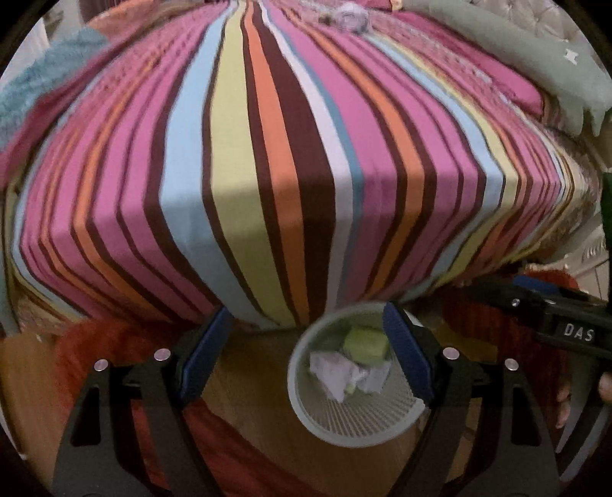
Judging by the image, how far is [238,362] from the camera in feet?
1.692

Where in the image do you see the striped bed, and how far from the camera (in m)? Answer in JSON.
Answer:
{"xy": [290, 161], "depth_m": 0.146}

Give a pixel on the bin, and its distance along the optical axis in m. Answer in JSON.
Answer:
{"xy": [306, 416], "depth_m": 0.287}

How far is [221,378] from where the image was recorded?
19.44 inches

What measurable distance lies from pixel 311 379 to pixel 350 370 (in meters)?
0.082

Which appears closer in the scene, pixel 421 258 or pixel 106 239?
pixel 106 239

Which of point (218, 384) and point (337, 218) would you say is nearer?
point (337, 218)

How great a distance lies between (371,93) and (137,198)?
8.43 inches

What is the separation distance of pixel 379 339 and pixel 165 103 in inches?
19.43

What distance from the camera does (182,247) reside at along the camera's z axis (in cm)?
15.6

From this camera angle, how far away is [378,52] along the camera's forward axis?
240mm

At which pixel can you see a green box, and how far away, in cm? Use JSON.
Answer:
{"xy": [365, 346], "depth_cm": 41.9}

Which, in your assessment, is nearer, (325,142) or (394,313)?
(394,313)

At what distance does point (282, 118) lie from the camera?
15.5 centimetres

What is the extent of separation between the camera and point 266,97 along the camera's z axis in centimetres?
16.3

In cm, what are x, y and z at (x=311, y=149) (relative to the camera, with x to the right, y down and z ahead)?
(0.4, -6.7, 14.9)

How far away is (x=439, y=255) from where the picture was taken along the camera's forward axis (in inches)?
10.13

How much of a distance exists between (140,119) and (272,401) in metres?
0.595

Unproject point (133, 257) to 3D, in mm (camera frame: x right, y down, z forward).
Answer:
(-138, 7, 151)

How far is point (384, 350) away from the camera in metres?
0.406
